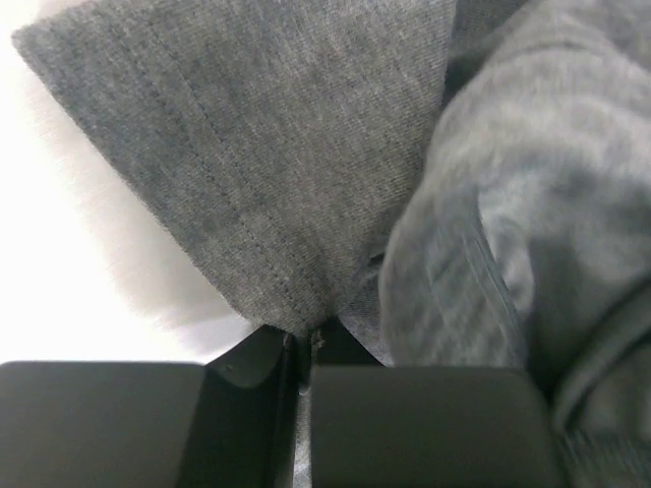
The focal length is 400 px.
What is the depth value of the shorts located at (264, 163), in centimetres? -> 10.7 centimetres
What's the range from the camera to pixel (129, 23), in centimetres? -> 8.4 centimetres
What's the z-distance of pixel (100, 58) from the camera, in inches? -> 3.3 inches
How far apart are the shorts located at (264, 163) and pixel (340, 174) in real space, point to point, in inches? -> 0.8 inches
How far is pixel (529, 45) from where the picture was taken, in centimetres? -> 10.3 centimetres
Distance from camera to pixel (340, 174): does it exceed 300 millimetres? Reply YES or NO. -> NO
